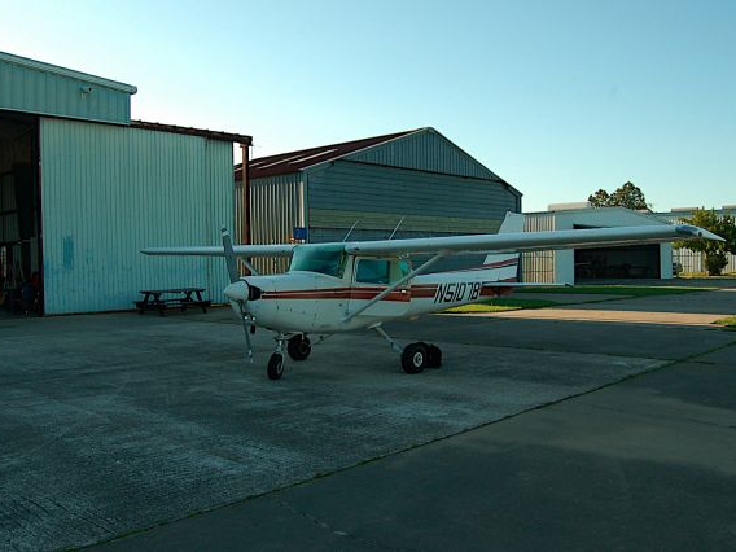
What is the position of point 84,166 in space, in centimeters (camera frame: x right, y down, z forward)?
(-949, -367, 2073)

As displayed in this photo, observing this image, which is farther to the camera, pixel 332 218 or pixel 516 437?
pixel 332 218

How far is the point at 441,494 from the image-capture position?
14.7 ft

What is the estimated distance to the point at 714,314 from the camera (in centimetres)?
1885

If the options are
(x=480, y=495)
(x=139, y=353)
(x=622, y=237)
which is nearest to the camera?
(x=480, y=495)

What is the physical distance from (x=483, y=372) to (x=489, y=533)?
19.3 ft

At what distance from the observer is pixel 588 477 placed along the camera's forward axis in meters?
4.79

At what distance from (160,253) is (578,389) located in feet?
37.2

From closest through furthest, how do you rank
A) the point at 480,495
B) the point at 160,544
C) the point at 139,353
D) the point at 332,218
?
the point at 160,544 < the point at 480,495 < the point at 139,353 < the point at 332,218

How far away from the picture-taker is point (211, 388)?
862 cm

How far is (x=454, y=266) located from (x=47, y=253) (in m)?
17.9

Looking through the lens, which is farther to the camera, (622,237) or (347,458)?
(622,237)

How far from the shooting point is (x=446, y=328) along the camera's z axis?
52.4ft

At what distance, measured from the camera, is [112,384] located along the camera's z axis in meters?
8.95

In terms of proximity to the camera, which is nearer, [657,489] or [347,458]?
[657,489]

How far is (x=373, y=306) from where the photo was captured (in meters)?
10.1

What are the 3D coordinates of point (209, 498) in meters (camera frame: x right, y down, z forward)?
(-1.16, 1.62, 4.50)

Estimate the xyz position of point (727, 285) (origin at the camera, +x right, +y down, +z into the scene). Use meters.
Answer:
(21.93, 0.59, 37.22)

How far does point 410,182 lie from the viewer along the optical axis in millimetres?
28899

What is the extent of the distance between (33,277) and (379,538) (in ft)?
72.6

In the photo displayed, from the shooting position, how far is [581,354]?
11.3 meters

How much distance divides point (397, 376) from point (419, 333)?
581cm

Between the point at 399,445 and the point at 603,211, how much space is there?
40329 millimetres
